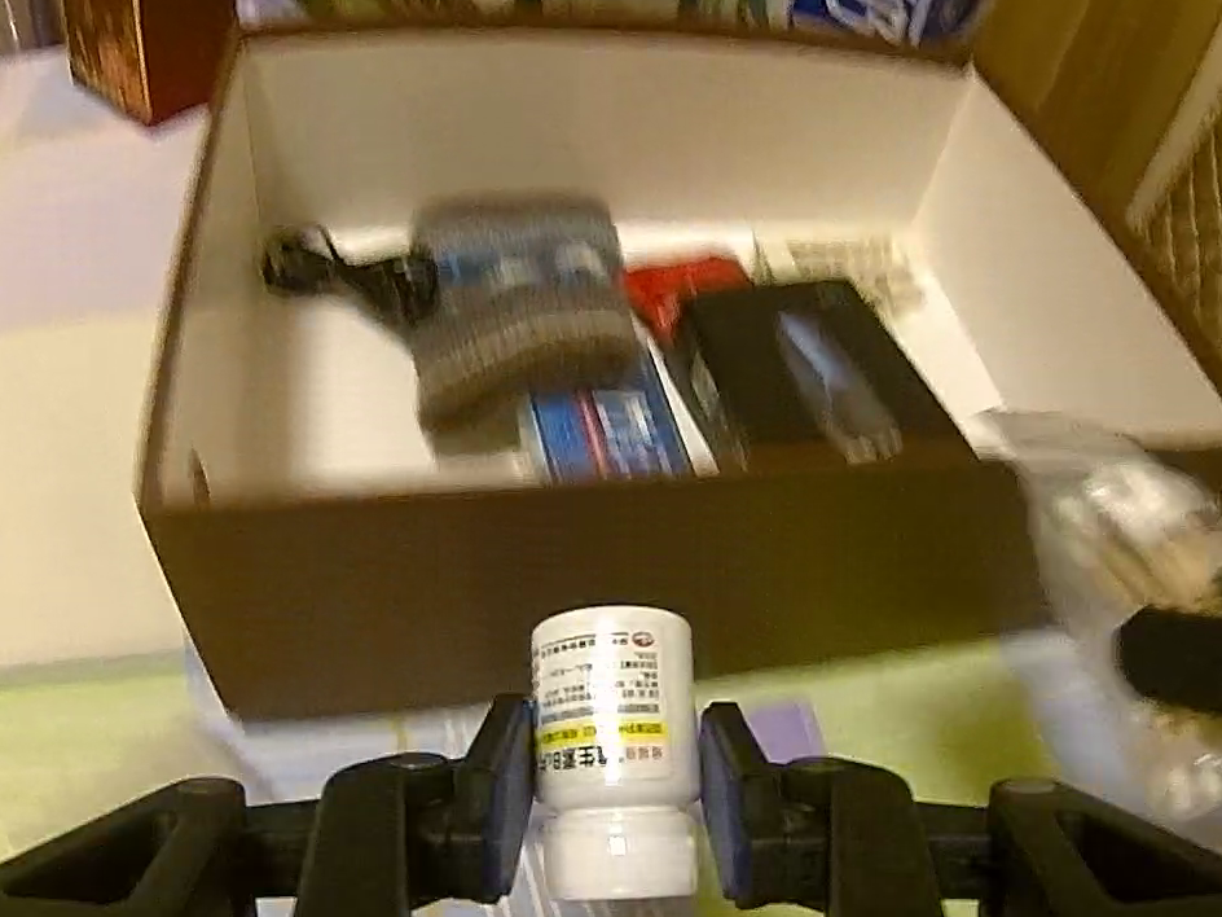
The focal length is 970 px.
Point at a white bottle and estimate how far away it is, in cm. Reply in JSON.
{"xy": [612, 747], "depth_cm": 13.7}
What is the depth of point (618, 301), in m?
0.37
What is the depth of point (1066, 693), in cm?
34.1
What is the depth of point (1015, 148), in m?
0.40
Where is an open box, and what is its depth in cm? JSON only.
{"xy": [519, 560], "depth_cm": 23.6}
